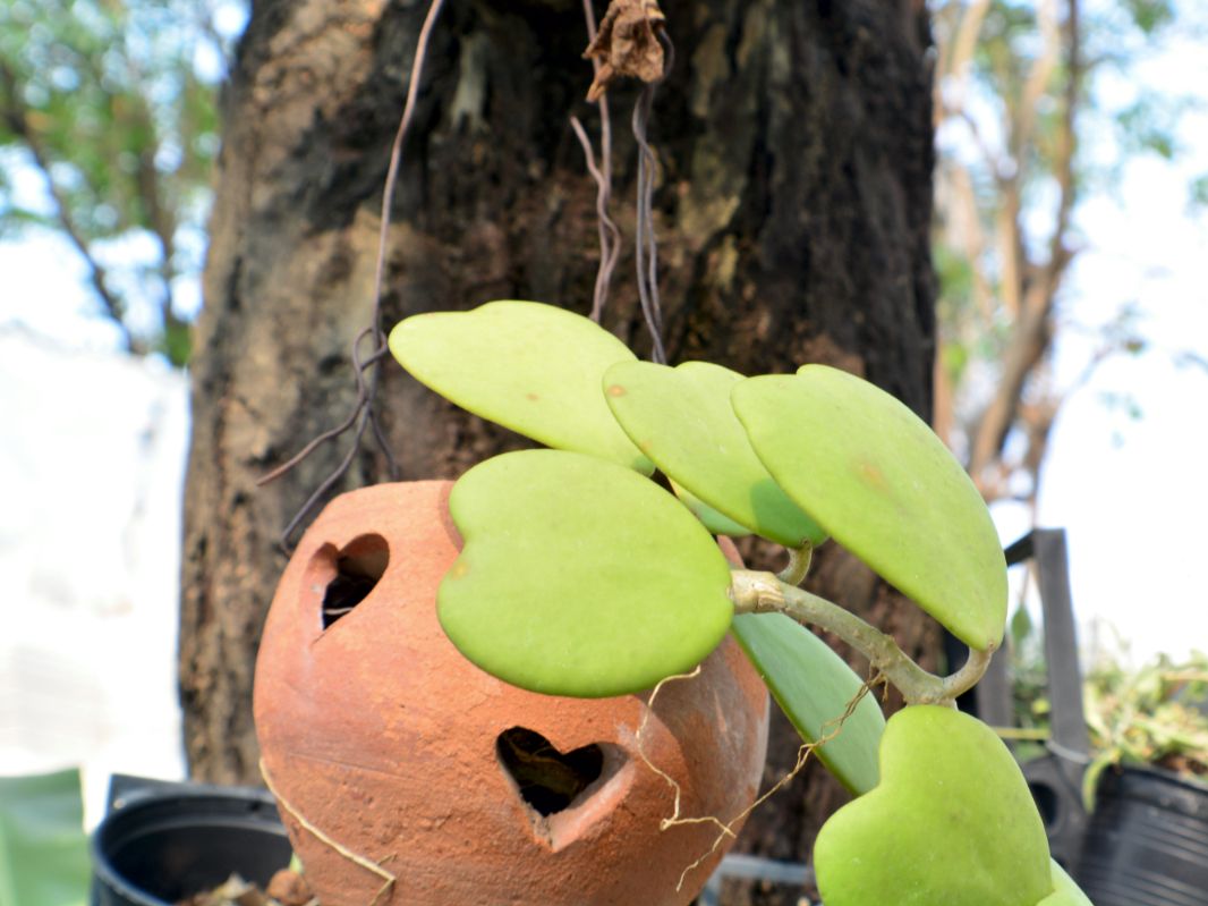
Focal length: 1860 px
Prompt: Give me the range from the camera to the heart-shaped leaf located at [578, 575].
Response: 0.349 m

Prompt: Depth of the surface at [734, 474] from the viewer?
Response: 0.371 m

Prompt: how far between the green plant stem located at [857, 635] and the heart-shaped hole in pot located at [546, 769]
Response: 0.097 m

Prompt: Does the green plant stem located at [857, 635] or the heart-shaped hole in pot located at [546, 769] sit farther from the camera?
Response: the heart-shaped hole in pot

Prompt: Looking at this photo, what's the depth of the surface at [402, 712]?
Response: 0.402 m

